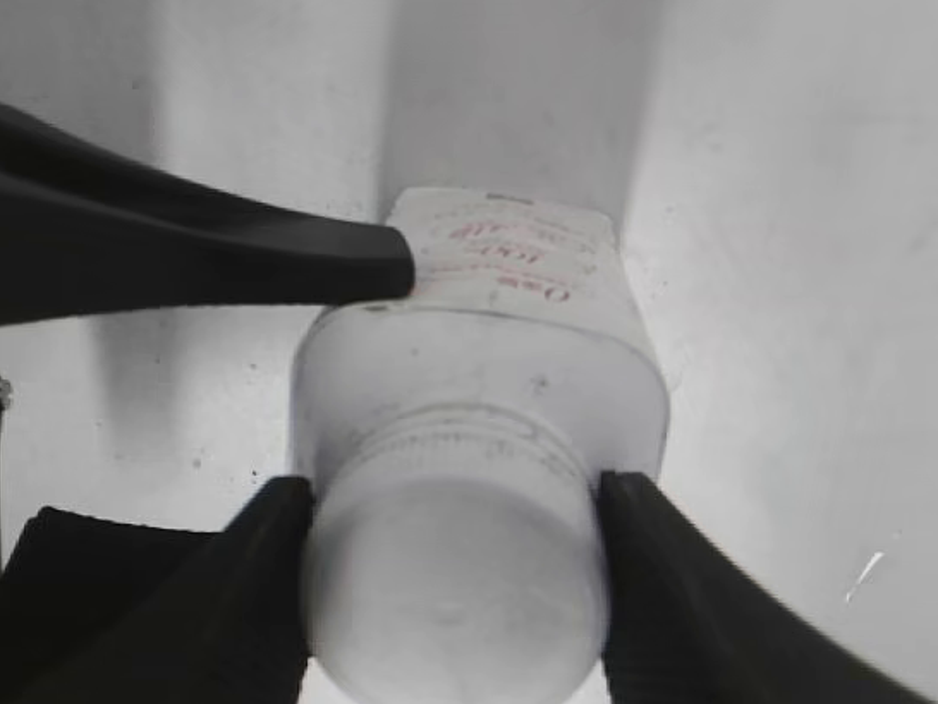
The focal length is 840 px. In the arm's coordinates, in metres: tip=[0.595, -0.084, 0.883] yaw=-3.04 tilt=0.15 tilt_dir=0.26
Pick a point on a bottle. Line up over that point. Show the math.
Bottle: pixel (464, 409)
Where the gripper would land: (458, 537)
Error right in the picture ≈ 0.001 m
Error up in the picture ≈ 0.024 m
Picture right, in the arm's axes = (cos(yaw), sin(yaw)) = (cos(-3.04), sin(-3.04)) = (-0.995, -0.101)
Picture up, in the arm's axes = (-sin(yaw), cos(yaw)) = (0.101, -0.995)
Move = error right * picture right + error up * picture up = 0.001 * (-0.995, -0.101) + 0.024 * (0.101, -0.995) = (0.001, -0.024) m
Target = tip + move = (0.595, -0.084) + (0.001, -0.024) = (0.596, -0.108) m
Length of the move = sqrt(0.001^2 + (-0.024)^2) = 0.024 m
Lined up already (within 0.02 m)? 0.024 >= 0.02, so no
